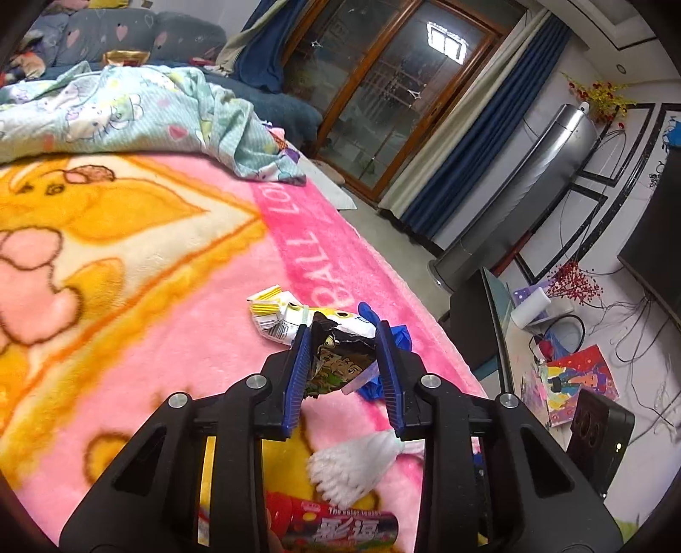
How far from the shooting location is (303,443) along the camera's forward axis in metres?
0.149

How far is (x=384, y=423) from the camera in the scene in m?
0.192

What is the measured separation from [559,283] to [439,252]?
133.2 cm

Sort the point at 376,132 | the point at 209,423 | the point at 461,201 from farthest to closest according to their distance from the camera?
the point at 376,132
the point at 461,201
the point at 209,423

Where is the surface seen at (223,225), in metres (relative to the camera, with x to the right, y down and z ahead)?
(-0.125, -0.049, 0.260)

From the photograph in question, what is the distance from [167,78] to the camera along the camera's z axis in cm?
28.8

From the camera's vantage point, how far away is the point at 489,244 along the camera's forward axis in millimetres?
1635

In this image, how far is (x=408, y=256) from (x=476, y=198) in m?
0.782

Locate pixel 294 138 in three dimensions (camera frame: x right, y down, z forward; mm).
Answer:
(-354, -1039, 1844)

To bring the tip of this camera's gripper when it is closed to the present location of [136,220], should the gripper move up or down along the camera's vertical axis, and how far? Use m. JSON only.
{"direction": "up", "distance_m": 0.084}

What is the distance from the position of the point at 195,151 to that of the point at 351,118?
7.365 ft

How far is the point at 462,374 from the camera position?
0.954ft

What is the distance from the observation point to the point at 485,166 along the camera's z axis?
1660mm

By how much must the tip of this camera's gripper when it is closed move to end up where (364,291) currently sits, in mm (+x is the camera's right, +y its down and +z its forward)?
(30, -11, 183)

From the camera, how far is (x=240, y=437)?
0.053 meters

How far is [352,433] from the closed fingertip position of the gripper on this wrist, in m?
0.099

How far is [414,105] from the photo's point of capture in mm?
1926

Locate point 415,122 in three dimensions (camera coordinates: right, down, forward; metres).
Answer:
(0.670, -1.314, 1.990)

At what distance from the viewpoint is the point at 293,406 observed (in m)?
0.073

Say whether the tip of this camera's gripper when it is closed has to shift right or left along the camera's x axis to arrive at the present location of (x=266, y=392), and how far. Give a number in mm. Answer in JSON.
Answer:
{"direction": "left", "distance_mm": 22}

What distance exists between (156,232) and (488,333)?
3.449ft

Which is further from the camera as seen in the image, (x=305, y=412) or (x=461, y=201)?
(x=461, y=201)

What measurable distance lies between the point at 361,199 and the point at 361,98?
3.254ft

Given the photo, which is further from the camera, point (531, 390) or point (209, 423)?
point (531, 390)

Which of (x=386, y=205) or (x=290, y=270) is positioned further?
(x=386, y=205)

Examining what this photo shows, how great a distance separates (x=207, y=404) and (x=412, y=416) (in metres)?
0.064

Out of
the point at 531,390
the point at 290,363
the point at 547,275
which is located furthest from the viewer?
the point at 547,275
